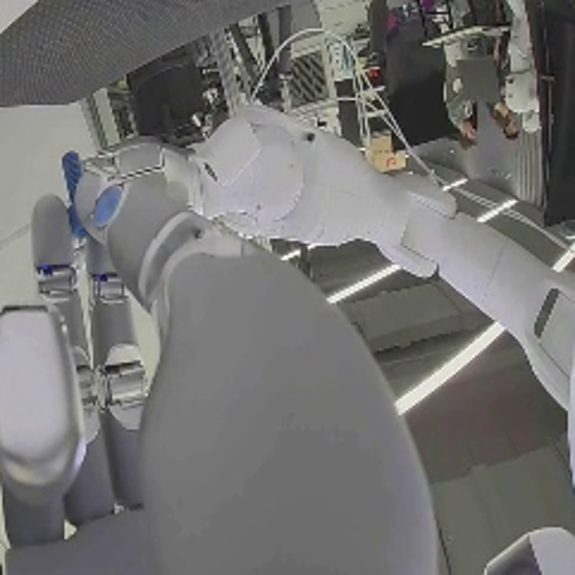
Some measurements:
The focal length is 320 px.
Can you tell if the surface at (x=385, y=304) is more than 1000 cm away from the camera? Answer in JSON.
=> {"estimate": false}
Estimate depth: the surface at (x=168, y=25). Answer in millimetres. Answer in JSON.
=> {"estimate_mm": 421}
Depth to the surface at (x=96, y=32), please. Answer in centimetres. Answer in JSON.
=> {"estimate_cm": 32.1}
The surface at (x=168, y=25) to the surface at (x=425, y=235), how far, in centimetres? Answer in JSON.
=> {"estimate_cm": 44.8}
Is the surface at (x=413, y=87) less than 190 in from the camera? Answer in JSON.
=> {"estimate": true}
